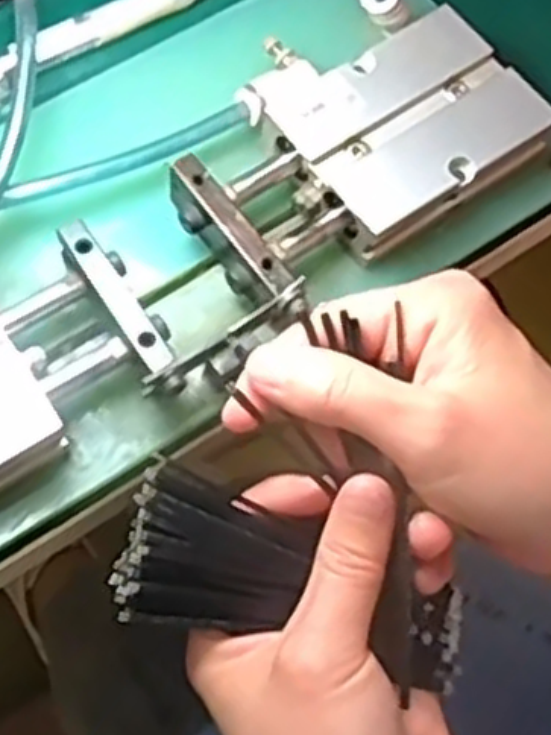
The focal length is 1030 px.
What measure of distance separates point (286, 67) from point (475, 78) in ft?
0.20

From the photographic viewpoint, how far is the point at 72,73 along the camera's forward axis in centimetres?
35.0

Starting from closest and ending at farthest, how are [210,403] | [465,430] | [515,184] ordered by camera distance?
1. [465,430]
2. [210,403]
3. [515,184]

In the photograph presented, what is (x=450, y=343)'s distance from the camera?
285 millimetres

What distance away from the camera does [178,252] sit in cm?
31.5

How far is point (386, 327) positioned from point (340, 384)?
27 mm

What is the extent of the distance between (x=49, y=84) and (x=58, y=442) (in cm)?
13.6

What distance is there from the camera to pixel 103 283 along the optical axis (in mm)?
288

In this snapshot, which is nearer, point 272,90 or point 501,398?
point 501,398

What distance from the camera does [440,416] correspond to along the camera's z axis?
0.27 metres

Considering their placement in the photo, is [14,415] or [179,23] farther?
[179,23]

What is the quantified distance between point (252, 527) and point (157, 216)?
100mm

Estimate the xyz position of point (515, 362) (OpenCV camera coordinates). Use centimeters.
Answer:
(6.4, -0.2, 28.2)

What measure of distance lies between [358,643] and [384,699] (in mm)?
16

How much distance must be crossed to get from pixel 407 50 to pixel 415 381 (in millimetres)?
113

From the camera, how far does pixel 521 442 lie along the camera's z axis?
10.78 inches

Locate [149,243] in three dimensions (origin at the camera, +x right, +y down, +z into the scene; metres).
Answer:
(-0.039, -0.038, 0.316)

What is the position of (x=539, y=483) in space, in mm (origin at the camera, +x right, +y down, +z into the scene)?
(67, 29, 272)

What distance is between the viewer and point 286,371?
278mm

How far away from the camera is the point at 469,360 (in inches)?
11.13

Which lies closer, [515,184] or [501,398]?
[501,398]

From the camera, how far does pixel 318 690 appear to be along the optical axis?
0.27 metres

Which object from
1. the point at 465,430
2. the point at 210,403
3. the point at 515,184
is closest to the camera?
the point at 465,430
